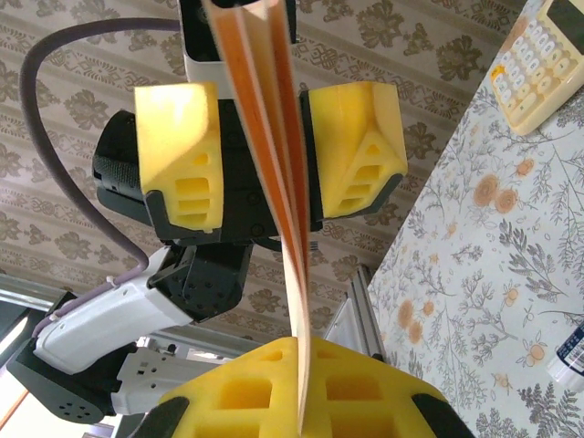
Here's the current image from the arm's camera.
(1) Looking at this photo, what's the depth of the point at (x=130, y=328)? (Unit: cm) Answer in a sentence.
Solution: The camera is separated from the point at (x=130, y=328) by 32.6 cm.
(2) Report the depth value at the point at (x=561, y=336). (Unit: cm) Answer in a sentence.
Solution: From the viewpoint of this photo, the point at (x=561, y=336) is 27.8 cm away.
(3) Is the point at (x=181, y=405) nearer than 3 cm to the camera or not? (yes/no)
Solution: no
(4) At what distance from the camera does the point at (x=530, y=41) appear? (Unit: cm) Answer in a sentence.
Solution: In camera coordinates, the point at (x=530, y=41) has a depth of 38.8 cm.
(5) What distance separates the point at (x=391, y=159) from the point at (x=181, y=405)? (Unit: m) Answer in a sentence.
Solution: A string stretched from the point at (x=391, y=159) to the point at (x=181, y=405) would measure 0.095 m.
